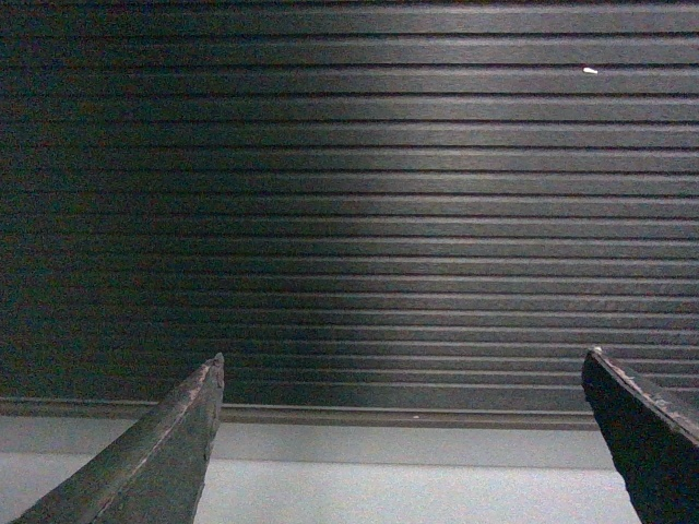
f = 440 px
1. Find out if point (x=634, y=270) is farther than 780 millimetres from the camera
No.
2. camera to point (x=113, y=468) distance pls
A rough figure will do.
68 millimetres.
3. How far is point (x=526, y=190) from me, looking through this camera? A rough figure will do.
408 millimetres.
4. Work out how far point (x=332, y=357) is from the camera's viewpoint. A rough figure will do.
522 millimetres.
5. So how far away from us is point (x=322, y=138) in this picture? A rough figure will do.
388 millimetres.
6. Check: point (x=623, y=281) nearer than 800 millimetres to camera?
Yes.
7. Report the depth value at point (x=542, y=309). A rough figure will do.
479 millimetres.
